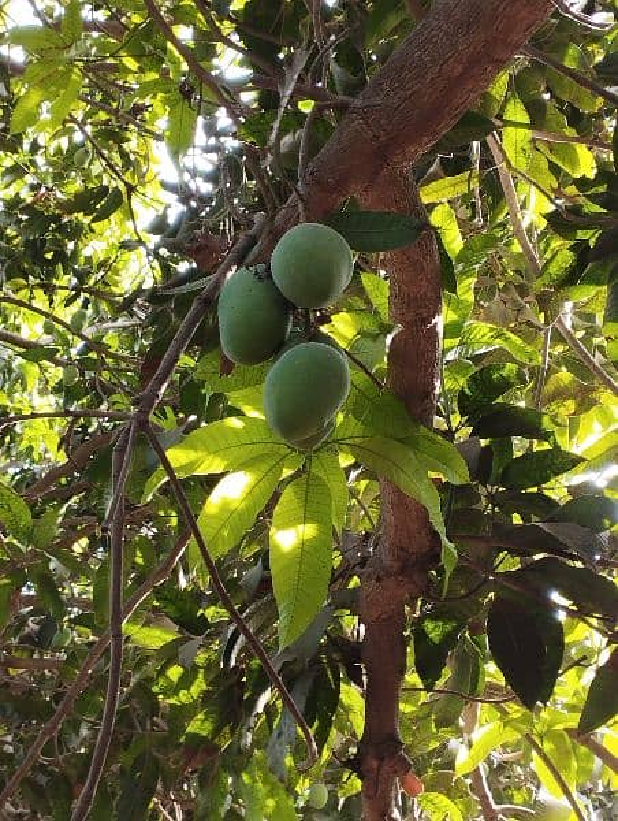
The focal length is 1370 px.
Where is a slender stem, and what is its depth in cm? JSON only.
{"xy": [229, 600], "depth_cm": 121.8}
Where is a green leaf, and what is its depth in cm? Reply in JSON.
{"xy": [301, 553], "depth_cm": 146.4}
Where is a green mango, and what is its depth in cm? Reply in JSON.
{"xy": [305, 393], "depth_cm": 119.1}
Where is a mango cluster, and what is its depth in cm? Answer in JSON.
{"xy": [272, 333], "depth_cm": 125.4}
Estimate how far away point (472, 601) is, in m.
1.784
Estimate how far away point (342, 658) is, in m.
1.895
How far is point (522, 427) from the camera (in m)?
1.725
